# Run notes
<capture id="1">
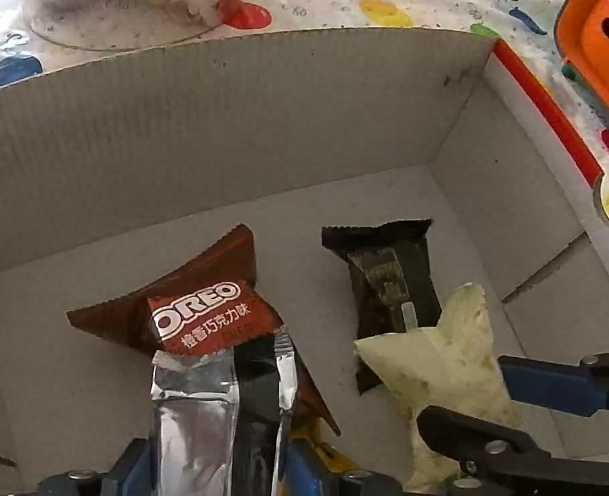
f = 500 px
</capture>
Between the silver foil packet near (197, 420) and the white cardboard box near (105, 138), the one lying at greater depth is the white cardboard box.
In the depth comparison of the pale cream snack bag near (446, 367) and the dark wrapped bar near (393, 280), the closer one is the pale cream snack bag.
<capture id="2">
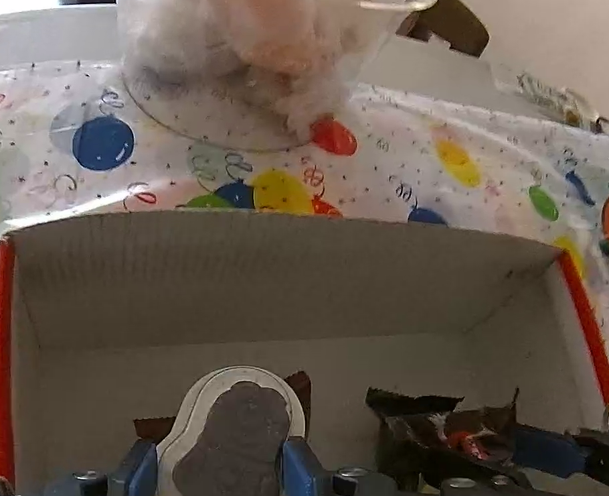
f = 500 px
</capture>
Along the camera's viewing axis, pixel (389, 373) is 0.296 metres out.
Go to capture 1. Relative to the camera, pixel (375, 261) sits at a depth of 0.232 metres.
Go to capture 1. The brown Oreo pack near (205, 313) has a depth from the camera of 0.174 metres.
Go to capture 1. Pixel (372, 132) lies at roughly 0.262 metres from the camera.
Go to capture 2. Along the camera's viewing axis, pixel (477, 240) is 0.239 metres out.
